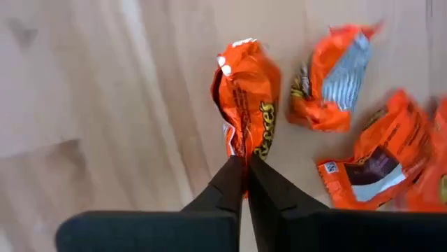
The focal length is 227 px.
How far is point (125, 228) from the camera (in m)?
0.035
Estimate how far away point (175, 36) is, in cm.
11.0
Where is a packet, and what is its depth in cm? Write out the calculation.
Pixel: (249, 111)
Endpoints: (212, 92), (277, 103)
Size in the image = sqrt((277 - 212)**2 + (103 - 92)**2) = 66 px
Physical size ~ 3.1 cm
Depth = focal length * physical size / size in the image = 227 * 3.1 / 66 = 10.7 cm
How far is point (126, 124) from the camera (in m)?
0.110
